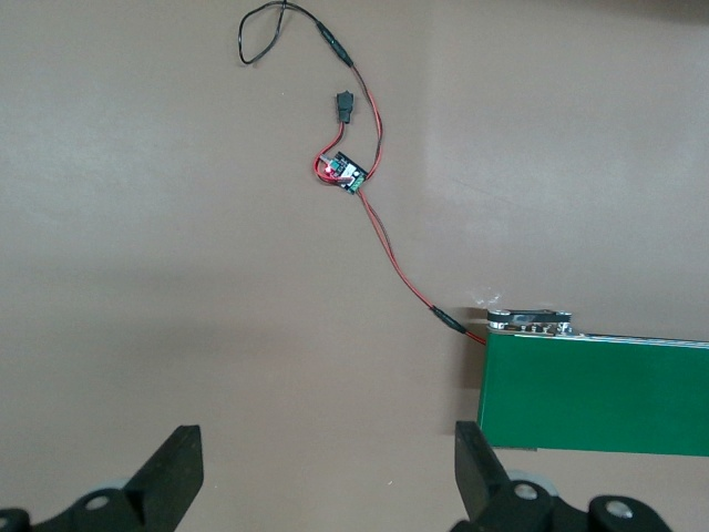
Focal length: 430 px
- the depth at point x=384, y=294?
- 596 mm
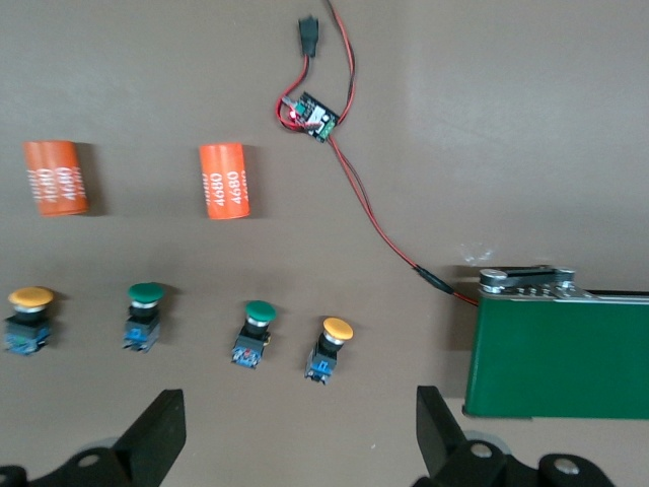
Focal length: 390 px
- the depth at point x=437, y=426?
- 120 mm
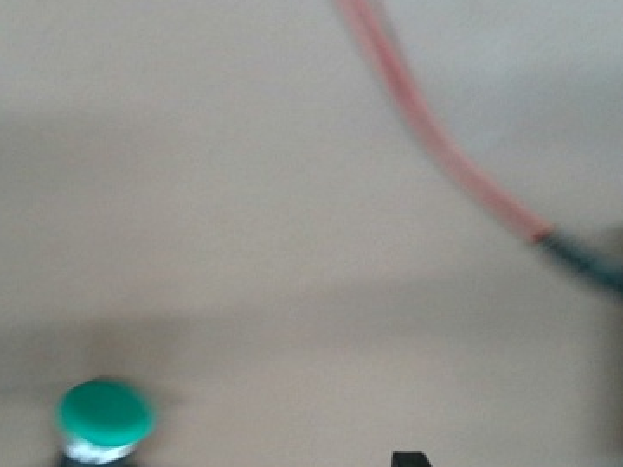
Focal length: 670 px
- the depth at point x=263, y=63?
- 262 mm
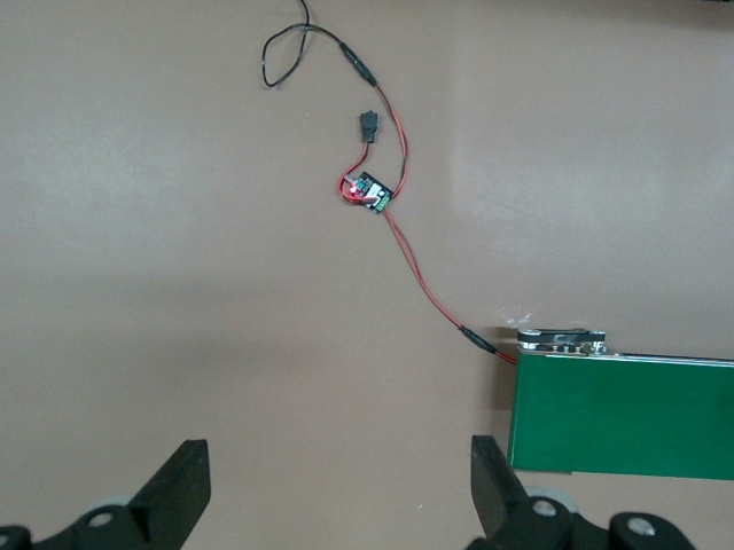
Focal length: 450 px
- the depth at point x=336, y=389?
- 617 mm
